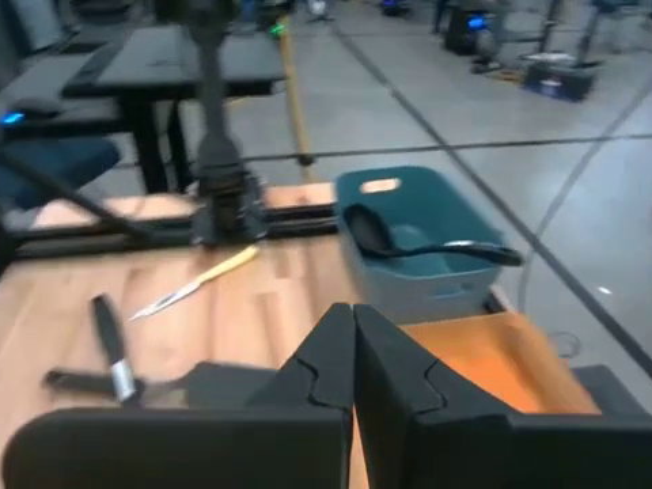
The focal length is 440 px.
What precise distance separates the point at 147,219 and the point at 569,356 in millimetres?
1575

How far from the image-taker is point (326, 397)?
0.202 feet

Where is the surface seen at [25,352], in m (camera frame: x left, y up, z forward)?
(0.392, -0.141, 0.559)

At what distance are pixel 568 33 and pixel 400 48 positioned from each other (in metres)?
1.89

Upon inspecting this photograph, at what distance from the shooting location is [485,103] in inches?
151.52

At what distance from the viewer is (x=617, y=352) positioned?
166.6cm

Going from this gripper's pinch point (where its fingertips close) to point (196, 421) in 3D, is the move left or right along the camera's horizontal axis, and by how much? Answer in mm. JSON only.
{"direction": "left", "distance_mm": 18}

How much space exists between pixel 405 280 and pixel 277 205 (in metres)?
0.39

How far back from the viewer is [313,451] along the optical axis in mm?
34

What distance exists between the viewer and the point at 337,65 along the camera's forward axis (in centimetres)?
478.2

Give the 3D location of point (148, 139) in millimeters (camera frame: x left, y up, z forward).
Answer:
(451, 268, 1108)

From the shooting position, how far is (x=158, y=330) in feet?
1.95

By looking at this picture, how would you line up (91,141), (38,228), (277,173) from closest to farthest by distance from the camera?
(38,228) → (91,141) → (277,173)

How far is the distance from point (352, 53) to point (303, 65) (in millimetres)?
715

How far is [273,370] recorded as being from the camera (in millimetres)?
540

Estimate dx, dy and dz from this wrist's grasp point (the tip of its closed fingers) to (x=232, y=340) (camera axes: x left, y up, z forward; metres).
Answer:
(0.133, -0.109, 0.476)

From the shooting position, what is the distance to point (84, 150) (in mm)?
1498

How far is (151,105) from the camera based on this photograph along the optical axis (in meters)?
1.07

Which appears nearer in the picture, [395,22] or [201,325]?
[201,325]

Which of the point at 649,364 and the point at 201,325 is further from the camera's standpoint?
the point at 649,364

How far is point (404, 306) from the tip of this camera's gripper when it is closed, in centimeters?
45.9

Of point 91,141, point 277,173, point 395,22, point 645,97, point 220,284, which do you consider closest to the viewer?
point 220,284

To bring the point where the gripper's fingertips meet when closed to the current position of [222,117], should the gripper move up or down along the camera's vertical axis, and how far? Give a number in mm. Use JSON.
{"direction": "up", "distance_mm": 217}

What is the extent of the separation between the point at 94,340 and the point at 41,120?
705 mm

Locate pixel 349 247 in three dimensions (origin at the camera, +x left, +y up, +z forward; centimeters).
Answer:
(-3.6, -0.5, 67.1)

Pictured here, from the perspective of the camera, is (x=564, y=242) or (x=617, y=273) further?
(x=564, y=242)

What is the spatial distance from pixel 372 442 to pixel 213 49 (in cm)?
71.1
